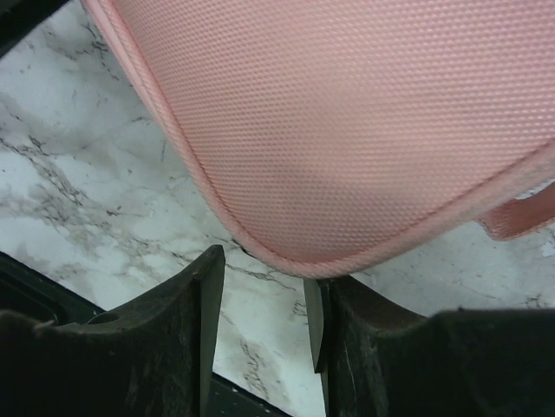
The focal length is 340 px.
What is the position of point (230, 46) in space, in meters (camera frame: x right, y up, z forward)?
(-0.014, 0.045, 0.094)

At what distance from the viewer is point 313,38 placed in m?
0.09

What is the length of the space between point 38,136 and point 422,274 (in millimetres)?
285

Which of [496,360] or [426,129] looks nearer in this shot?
[496,360]

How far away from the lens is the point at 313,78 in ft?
0.30

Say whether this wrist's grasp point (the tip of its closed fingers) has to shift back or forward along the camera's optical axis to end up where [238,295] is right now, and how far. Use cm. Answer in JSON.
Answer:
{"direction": "forward", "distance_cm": 6.8}

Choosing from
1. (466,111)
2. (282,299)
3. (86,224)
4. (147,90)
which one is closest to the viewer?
(466,111)

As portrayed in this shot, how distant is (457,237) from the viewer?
172 millimetres

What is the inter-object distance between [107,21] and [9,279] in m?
0.27

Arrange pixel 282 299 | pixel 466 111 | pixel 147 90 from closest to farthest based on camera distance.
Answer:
1. pixel 466 111
2. pixel 147 90
3. pixel 282 299

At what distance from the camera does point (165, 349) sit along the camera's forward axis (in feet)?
0.22

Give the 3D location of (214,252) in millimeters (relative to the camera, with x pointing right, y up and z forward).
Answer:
(-25, -16, 131)

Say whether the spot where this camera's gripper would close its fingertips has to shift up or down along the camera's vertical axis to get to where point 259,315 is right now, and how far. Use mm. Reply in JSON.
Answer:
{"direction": "down", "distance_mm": 48}

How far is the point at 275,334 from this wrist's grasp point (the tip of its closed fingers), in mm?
85

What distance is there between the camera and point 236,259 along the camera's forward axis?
0.703 ft

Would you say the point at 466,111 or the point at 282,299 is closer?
the point at 466,111

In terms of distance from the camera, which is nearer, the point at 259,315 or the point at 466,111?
the point at 466,111

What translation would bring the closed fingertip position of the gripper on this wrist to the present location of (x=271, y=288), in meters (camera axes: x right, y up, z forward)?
(0.002, -0.030, 0.060)

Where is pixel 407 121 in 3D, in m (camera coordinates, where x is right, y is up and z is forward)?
(0.032, 0.022, 0.085)

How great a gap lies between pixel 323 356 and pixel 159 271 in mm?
173

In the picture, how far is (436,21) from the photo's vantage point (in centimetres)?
7.9

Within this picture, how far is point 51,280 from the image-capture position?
0.27 metres

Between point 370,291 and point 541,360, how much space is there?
62 millimetres

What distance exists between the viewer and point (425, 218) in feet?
0.29

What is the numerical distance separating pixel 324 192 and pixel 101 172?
0.20 m

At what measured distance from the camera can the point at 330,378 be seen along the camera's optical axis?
0.08 meters

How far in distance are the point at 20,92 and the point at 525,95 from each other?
0.32 m
